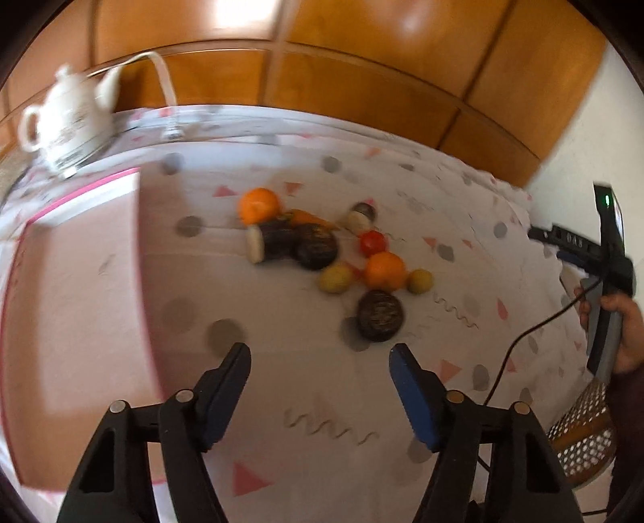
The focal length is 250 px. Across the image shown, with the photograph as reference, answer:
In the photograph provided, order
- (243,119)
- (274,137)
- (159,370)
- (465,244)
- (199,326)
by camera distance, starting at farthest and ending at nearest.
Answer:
(243,119) → (465,244) → (274,137) → (199,326) → (159,370)

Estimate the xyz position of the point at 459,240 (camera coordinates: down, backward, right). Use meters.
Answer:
(-0.059, -0.326, 0.209)

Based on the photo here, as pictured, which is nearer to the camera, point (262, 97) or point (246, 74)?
point (246, 74)

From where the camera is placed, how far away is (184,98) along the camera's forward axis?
0.315 meters

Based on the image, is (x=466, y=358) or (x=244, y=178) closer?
(x=466, y=358)

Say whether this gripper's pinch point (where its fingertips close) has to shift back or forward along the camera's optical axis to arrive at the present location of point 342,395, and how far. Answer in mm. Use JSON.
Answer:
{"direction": "forward", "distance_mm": 38}

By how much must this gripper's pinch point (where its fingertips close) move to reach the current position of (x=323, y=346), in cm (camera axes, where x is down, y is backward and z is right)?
(1.7, -5.8, 0.3)

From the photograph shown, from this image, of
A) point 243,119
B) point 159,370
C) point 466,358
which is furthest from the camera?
point 243,119

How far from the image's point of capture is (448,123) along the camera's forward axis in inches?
15.94

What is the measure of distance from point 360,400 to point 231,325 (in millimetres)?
113

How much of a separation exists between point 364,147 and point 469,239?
0.721ft

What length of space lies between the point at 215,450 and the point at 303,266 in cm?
16.6

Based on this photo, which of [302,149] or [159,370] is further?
[302,149]

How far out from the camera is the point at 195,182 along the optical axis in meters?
0.251

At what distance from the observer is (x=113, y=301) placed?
0.504 feet

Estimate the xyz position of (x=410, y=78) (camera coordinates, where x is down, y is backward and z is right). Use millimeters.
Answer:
(-382, -327, 171)

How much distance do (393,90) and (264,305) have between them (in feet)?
1.480

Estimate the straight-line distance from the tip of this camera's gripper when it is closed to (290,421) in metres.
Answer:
0.068

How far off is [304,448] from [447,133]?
23.84 inches

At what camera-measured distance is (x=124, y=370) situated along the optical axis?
130 millimetres

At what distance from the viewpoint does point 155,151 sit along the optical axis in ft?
0.766

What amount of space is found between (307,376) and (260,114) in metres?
0.418

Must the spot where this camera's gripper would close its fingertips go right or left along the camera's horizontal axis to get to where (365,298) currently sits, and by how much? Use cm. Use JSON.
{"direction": "right", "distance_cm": 3.8}

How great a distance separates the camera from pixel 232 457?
0.410 feet

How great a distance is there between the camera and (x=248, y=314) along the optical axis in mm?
187

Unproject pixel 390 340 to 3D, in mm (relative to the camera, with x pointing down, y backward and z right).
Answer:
(52, -207, 62)

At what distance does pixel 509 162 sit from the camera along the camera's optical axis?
0.473 m
